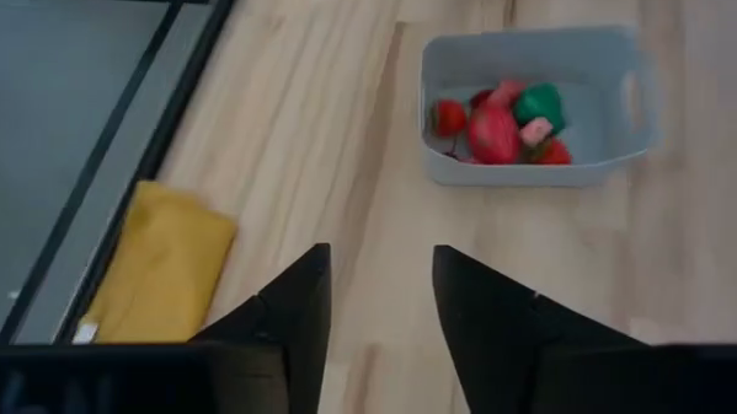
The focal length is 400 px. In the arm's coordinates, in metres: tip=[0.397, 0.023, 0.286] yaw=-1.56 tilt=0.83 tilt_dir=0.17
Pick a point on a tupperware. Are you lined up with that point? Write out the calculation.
Tupperware: at (528, 173)
Going straight down, the gripper lands at: (411, 358)
Offset right in the picture ≈ 0.123 m
Offset up in the picture ≈ 0.157 m
Picture right, in the arm's axes = (cos(yaw), sin(yaw)) = (cos(-1.56), sin(-1.56)) = (0.011, -1.000)
Picture up, in the arm's axes = (-sin(yaw), cos(yaw)) = (1.000, 0.011)
Move = offset right * picture right + offset up * picture up = 0.123 * (0.011, -1.000) + 0.157 * (1.000, 0.011) = (0.158, -0.121) m
Target = tip + move = (0.397, 0.023) + (0.158, -0.121) = (0.555, -0.098) m
Distance to move = sqrt(0.158^2 + (-0.121)^2) = 0.199 m
Lined up (within 0.02 m)? 0.199 >= 0.02, so no
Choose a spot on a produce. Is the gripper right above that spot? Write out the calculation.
Produce: at (498, 127)
Going straight down, the gripper lands at: (411, 358)
Offset right in the picture ≈ 0.104 m
Offset up in the picture ≈ 0.210 m
Picture right, in the arm's axes = (cos(yaw), sin(yaw)) = (cos(-1.56), sin(-1.56)) = (0.011, -1.000)
Picture up, in the arm's axes = (-sin(yaw), cos(yaw)) = (1.000, 0.011)
Move = offset right * picture right + offset up * picture up = 0.104 * (0.011, -1.000) + 0.210 * (1.000, 0.011) = (0.211, -0.102) m
Target = tip + move = (0.397, 0.023) + (0.211, -0.102) = (0.608, -0.079) m
Distance to move = sqrt(0.211^2 + (-0.102)^2) = 0.234 m
Lined up (within 0.02 m)? 0.234 >= 0.02, so no
